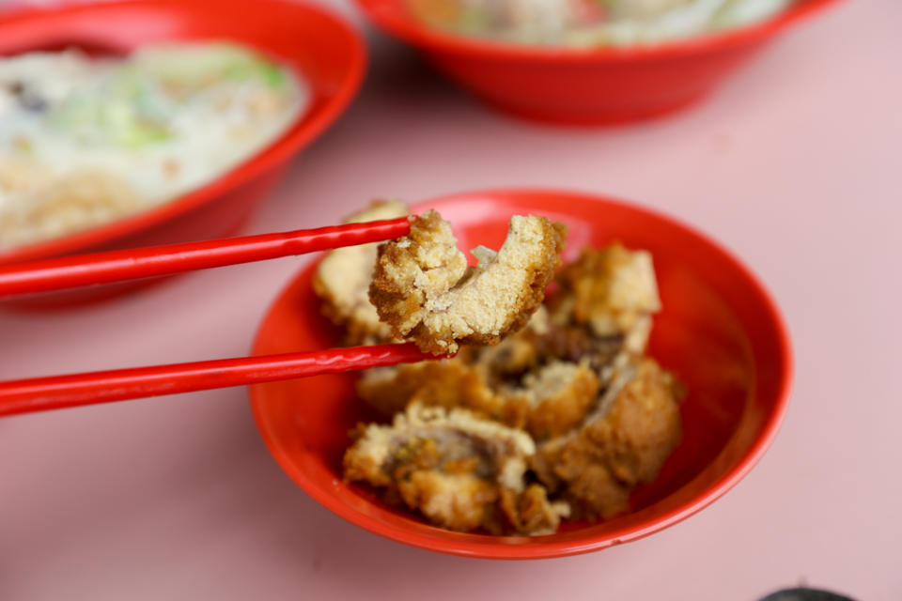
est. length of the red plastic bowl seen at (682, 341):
14.8cm
